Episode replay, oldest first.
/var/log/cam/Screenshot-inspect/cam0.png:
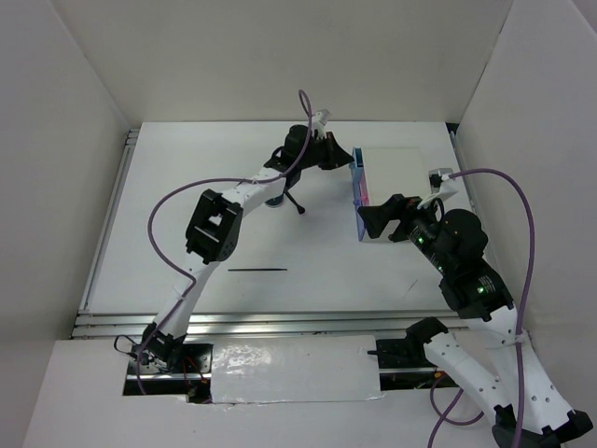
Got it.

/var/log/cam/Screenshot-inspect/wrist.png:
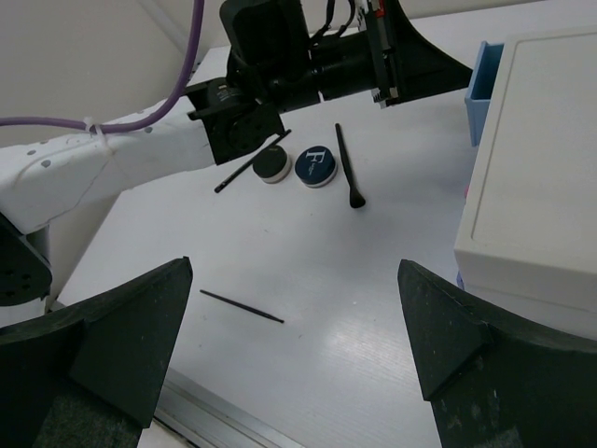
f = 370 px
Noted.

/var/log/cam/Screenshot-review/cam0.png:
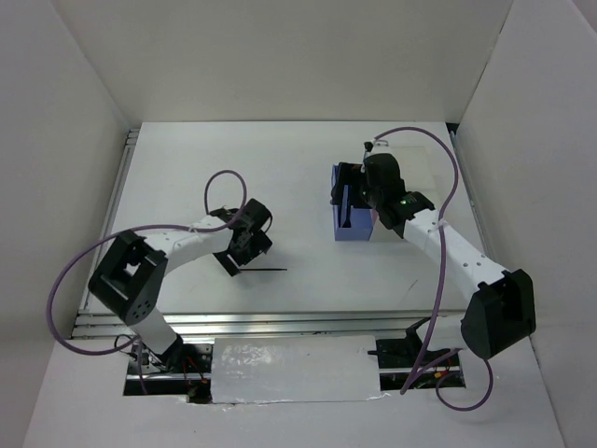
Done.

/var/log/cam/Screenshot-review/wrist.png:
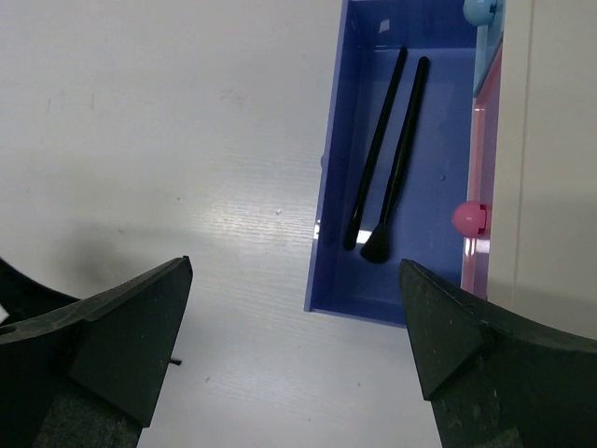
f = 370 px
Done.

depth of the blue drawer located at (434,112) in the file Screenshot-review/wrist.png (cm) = 30
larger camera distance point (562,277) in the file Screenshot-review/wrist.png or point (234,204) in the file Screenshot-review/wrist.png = point (234,204) in the file Screenshot-review/wrist.png
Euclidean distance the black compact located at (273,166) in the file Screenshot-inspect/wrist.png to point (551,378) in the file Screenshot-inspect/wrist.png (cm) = 57
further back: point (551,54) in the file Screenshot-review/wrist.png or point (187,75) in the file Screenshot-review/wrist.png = point (187,75) in the file Screenshot-review/wrist.png
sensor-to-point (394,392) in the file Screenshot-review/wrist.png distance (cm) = 30
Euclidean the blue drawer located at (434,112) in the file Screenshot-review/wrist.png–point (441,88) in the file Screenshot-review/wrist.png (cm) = 2
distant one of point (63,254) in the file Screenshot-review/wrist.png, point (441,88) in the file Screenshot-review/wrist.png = point (63,254) in the file Screenshot-review/wrist.png
